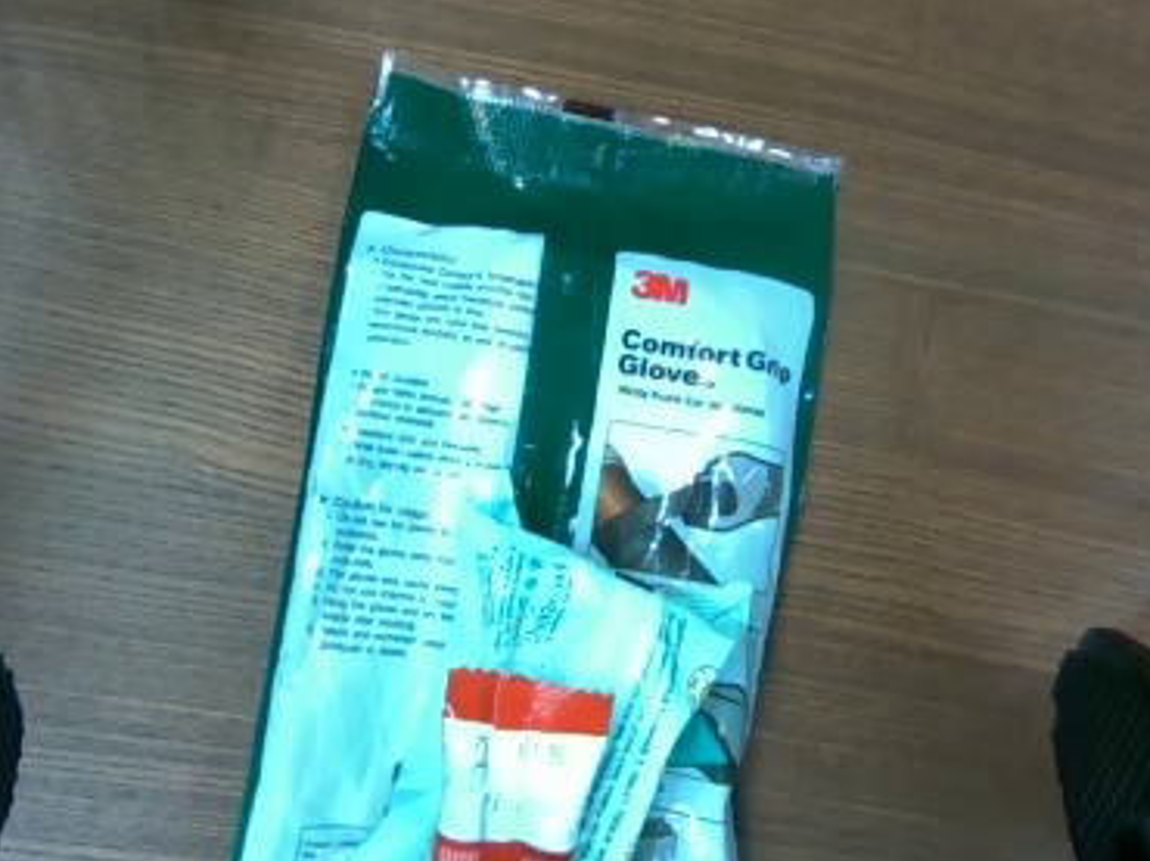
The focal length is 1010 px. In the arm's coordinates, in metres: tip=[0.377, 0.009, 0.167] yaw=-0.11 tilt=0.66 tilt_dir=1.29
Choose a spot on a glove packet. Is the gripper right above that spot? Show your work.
Glove packet: at (573, 489)
Where the gripper would land: (468, 594)
Error right in the image: about 0.027 m
Error up in the image: about 0.026 m
Image right, in the arm's axes = (cos(yaw), sin(yaw)) = (cos(-0.11), sin(-0.11)) = (0.994, -0.110)
Image up, in the arm's axes = (-sin(yaw), cos(yaw)) = (0.110, 0.994)
Move = error right * image right + error up * image up = 0.027 * (0.994, -0.110) + 0.026 * (0.110, 0.994) = (0.030, 0.023) m
Target = tip + move = (0.377, 0.009) + (0.030, 0.023) = (0.407, 0.032) m
Length of the move = sqrt(0.030^2 + 0.023^2) = 0.038 m
Lined up (within 0.02 m)? 0.038 >= 0.02, so no
